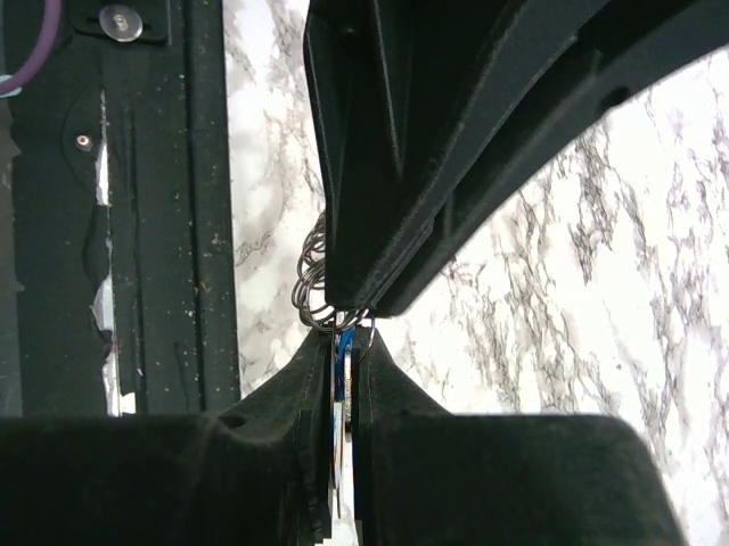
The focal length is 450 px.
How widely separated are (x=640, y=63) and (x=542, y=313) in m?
0.41

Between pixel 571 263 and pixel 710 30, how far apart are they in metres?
0.43

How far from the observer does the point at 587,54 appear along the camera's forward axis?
94 millimetres

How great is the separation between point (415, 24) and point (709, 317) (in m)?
0.63

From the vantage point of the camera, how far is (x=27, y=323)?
32.6 centimetres

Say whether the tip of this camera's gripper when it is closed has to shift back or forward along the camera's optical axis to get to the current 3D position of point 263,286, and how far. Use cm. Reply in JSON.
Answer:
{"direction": "forward", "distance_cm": 23.5}

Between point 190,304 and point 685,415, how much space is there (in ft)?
1.90

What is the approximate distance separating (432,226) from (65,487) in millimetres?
90

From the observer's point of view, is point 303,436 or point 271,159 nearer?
point 303,436

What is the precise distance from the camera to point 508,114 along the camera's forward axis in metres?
0.10

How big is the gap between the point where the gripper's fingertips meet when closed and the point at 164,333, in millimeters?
264

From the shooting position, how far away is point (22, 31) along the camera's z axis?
0.33 m

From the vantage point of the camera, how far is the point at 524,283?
470mm

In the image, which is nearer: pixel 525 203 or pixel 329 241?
pixel 329 241

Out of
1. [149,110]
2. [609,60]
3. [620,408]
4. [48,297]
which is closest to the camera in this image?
[609,60]

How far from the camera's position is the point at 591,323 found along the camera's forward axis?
49.8cm

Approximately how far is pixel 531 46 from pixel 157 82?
0.37 meters

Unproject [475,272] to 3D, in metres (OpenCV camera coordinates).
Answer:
(0.109, -0.004, 0.452)

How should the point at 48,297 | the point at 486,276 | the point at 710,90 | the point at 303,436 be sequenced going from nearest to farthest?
the point at 303,436
the point at 48,297
the point at 486,276
the point at 710,90

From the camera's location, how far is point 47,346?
12.96 inches

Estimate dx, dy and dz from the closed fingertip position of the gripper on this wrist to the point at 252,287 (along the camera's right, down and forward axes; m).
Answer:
(-0.093, -0.010, 0.232)

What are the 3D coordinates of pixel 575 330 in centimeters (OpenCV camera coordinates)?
(22.9, 6.0, 49.0)

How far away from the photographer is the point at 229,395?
0.38 metres

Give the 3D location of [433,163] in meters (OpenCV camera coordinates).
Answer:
(0.014, -0.025, 0.097)

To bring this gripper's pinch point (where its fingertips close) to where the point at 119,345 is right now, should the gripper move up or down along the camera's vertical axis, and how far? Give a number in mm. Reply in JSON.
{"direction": "down", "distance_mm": 35}

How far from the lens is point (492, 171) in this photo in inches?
4.16

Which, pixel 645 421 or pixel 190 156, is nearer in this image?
pixel 190 156
